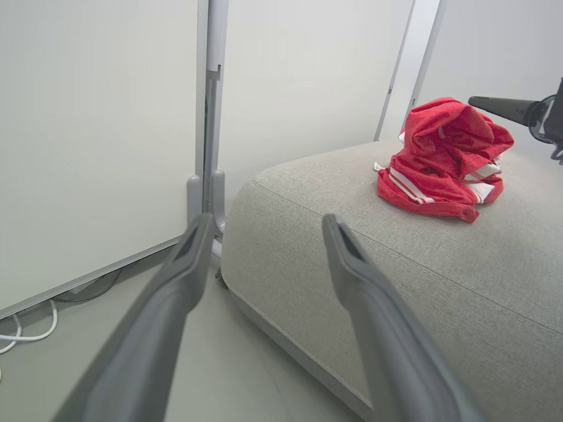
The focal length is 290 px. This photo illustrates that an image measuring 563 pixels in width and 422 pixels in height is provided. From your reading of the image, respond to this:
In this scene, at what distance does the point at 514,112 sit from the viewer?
0.301 m

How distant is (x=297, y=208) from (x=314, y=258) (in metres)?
0.079

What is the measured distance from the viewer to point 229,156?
0.787 metres

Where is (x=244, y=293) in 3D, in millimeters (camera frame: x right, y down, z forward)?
(-68, 151, 529)

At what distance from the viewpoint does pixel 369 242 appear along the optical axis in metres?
0.364

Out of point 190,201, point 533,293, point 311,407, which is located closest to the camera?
point 533,293

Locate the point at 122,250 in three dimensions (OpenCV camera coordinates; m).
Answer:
(-0.357, 0.089, 0.637)

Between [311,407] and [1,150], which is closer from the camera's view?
[1,150]

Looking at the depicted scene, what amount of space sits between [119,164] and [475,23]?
1.366 meters

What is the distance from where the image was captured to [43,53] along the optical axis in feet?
1.300

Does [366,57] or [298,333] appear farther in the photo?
[366,57]

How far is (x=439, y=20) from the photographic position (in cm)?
115.7

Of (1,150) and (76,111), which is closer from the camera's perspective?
(1,150)

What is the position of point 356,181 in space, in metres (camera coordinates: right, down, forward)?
(0.123, -0.049, 0.468)

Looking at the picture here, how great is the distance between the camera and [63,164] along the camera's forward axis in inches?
18.77

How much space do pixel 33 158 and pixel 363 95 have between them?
3.738 ft

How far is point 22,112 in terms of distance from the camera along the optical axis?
0.405 metres

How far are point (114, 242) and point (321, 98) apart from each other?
77.6cm

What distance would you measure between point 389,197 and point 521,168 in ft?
1.694

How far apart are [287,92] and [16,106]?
25.19 inches

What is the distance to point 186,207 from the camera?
73.8cm

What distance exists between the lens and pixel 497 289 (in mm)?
296

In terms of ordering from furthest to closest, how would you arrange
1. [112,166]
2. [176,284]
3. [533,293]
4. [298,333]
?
[112,166] → [298,333] → [533,293] → [176,284]
